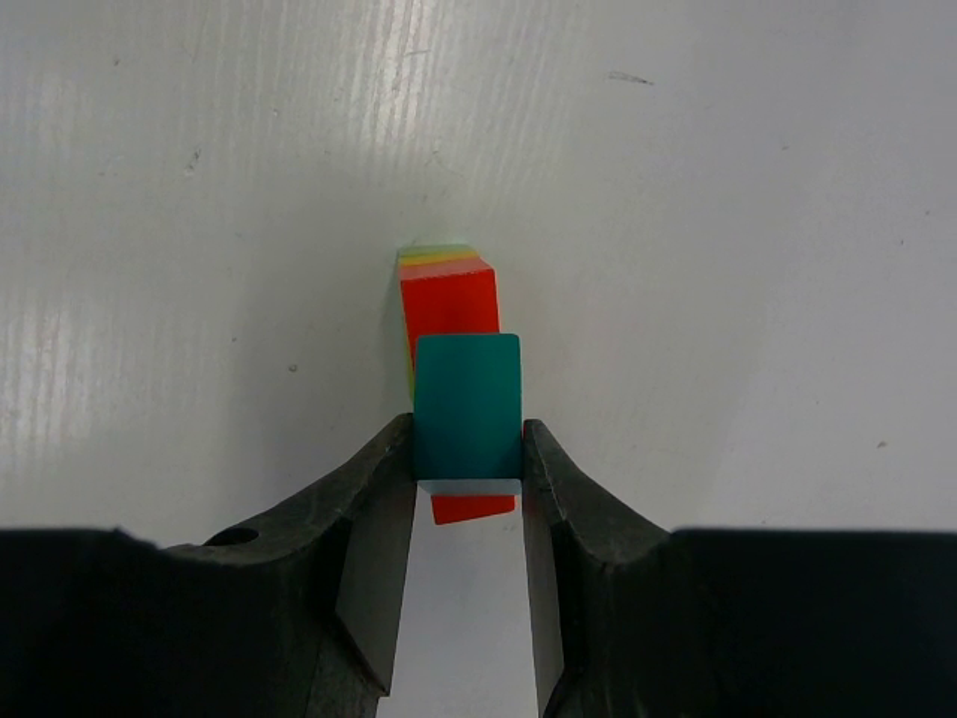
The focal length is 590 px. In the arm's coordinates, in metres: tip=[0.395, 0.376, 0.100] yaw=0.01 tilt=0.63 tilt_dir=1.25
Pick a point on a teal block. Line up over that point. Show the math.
Teal block: pixel (467, 427)
Going straight down, the gripper lands at: (468, 430)
Offset right in the image ≈ -0.002 m
Offset up in the image ≈ 0.004 m
Image right, in the arm's axes = (cos(yaw), sin(yaw)) = (cos(0.01), sin(0.01)) = (1.000, 0.010)
Image up, in the arm's axes = (-sin(yaw), cos(yaw)) = (-0.010, 1.000)
Move = offset right * image right + offset up * image up = -0.002 * (1.000, 0.010) + 0.004 * (-0.010, 1.000) = (-0.002, 0.004) m
Goal = tip + move = (0.395, 0.376) + (-0.002, 0.004) = (0.393, 0.380) m
Length of the move = sqrt((-0.002)^2 + 0.004^2) = 0.004 m
Lined up before the move (within 0.02 m)? 0.004 < 0.02, so yes
